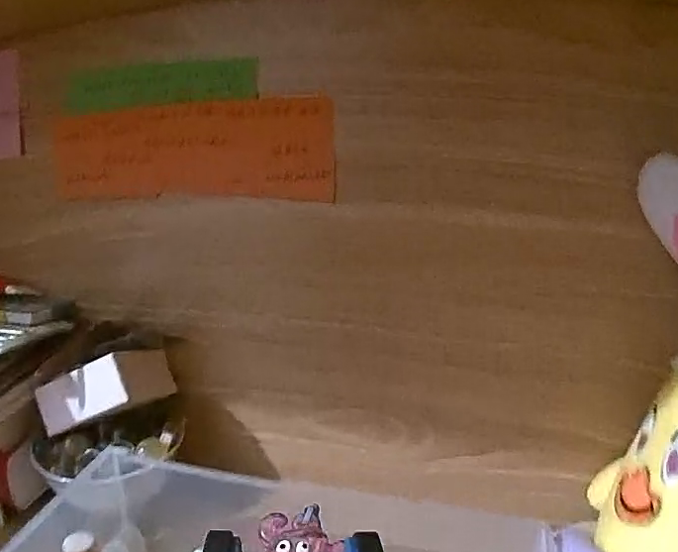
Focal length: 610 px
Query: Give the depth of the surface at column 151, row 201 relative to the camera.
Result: The surface at column 151, row 201 lies at roughly 40.6 cm from the camera.
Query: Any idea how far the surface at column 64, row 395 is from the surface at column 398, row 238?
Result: The 3D distance between the surface at column 64, row 395 and the surface at column 398, row 238 comes to 23.9 cm.
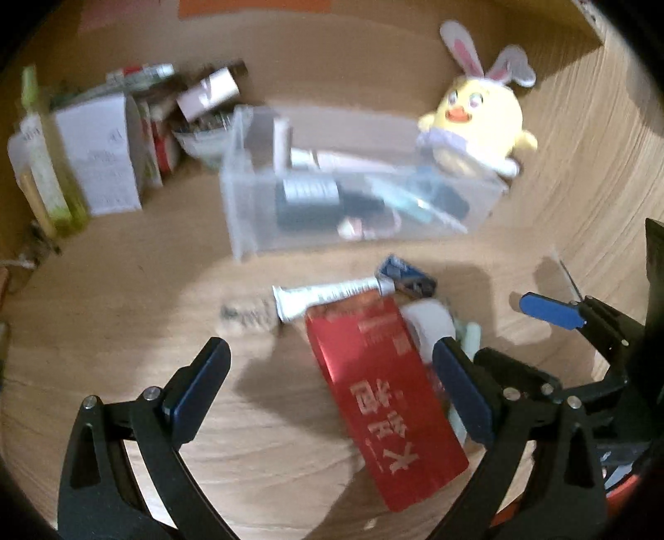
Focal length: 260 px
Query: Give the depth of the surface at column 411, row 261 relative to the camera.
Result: The surface at column 411, row 261 lies at roughly 22.2 cm from the camera.
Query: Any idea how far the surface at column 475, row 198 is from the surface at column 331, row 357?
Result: The 3D distance between the surface at column 475, row 198 and the surface at column 331, row 357 comes to 19.4 cm.
